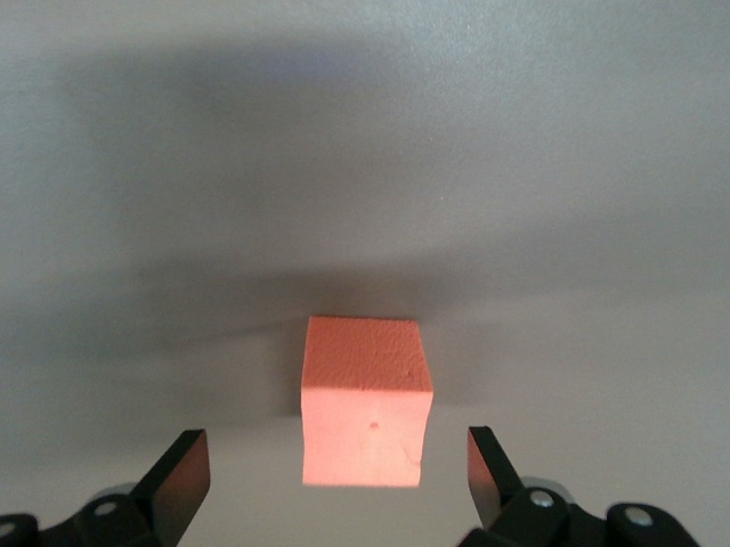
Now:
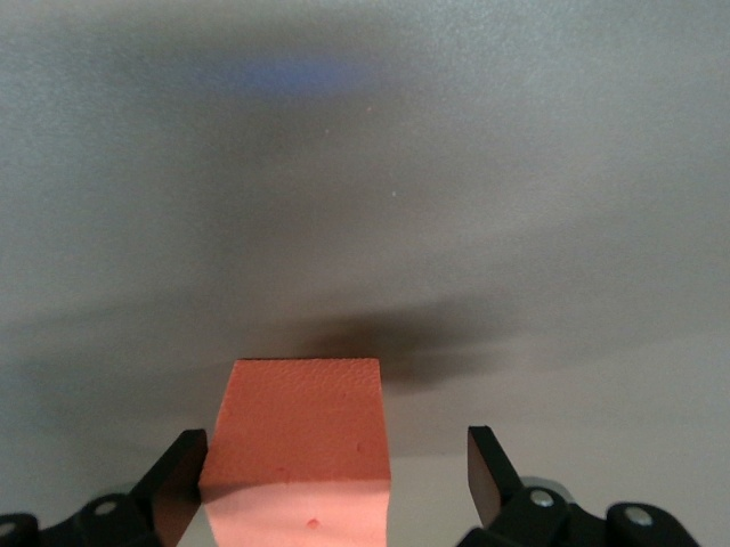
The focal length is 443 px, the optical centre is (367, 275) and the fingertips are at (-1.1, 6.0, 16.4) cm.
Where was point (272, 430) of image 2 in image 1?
[348, 358]
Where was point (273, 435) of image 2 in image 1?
[349, 362]
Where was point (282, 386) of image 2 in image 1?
[348, 334]
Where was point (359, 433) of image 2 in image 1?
[409, 366]
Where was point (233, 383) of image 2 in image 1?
[311, 330]
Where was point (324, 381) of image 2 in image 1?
[378, 332]
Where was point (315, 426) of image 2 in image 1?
[378, 358]
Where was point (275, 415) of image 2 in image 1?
[348, 350]
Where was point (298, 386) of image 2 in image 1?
[359, 335]
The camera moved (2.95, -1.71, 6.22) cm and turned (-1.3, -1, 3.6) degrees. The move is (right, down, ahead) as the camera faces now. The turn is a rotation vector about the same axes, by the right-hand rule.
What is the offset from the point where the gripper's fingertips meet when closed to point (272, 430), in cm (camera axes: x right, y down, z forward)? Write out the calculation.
Match in image 1: (348, 358)
Lens distortion: small
Without the rotation = (348, 358) rotated by (1.3, 1, -3.6) degrees = (361, 348)
Disparity in x = 361 - 272 = 89 px
Pixels from centre = 361 - 367 = -6 px
Depth = (focal length * move right - pixels from centre * move ahead) / disparity = (443 * 2.95 - (-6) * 6.22) / 89 = (1306.85 - (-37.32)) / 89 = 1344.17 / 89 = 15.1 cm
Right of the camera = (x - centre x) * depth / focal length = (272 - 367) * 15.1 / 443 = -3.2 cm
Down from the camera = (y - centre y) * depth / focal length = (430 - 275) * 15.1 / 443 = 5.3 cm
Offset = (right, down, depth) - fingertips = (-3.2, 5.3, 15.1) - (-1.1, 6.0, 16.4) = (-2.1, -0.7, -1.3) cm
Between the fingers? maybe
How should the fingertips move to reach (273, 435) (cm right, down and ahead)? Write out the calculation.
Match in image 1: (349, 362)
Lens distortion: small
Without the rotation = (349, 362) rotated by (1.3, 1, -3.6) degrees = (362, 352)
Disparity in x = 362 - 273 = 89 px
Pixels from centre = 362 - 367 = -5 px
Depth = (focal length * move right - pixels from centre * move ahead) / disparity = (443 * 2.95 - (-5) * 6.22) / 89 = (1306.85 - (-31.1)) / 89 = 1337.95 / 89 = 15.0 cm
Right of the camera = (x - centre x) * depth / focal length = (273 - 367) * 15.0 / 443 = -3.2 cm
Down from the camera = (y - centre y) * depth / focal length = (435 - 275) * 15.0 / 443 = 5.4 cm
Offset = (right, down, depth) - fingertips = (-3.2, 5.4, 15.0) - (-1.1, 6.0, 16.4) = (-2.1, -0.6, -1.4) cm
Between the fingers? maybe
